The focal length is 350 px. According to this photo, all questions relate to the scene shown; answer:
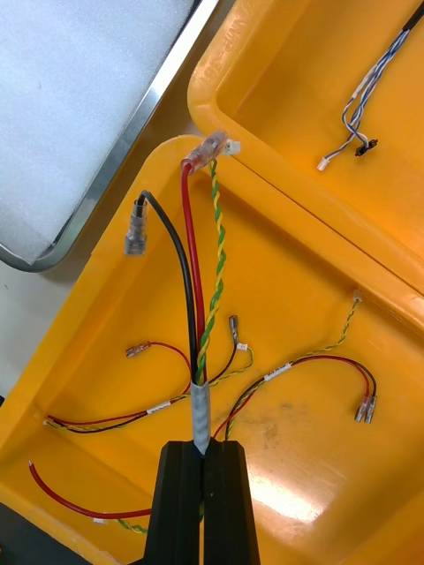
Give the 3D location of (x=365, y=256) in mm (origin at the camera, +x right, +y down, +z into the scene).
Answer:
(88, -14, 191)

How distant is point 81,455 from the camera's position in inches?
12.60

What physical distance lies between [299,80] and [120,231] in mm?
156

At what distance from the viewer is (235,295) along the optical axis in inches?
10.65

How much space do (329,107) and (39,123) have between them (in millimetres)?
207

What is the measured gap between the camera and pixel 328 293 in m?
0.262

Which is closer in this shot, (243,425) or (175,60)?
(175,60)

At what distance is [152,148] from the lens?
10.04 inches

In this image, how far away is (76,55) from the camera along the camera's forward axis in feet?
0.790

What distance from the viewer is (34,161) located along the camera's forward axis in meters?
0.261

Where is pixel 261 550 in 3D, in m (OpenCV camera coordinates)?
(0.053, 0.251, 0.323)

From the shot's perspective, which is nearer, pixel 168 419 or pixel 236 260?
pixel 236 260

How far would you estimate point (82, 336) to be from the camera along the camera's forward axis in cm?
26.3

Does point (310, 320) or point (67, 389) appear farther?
point (67, 389)

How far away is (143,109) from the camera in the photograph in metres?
0.219

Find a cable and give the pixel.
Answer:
[197, 281]

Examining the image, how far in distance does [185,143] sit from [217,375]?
0.183 metres

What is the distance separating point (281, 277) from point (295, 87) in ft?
0.429
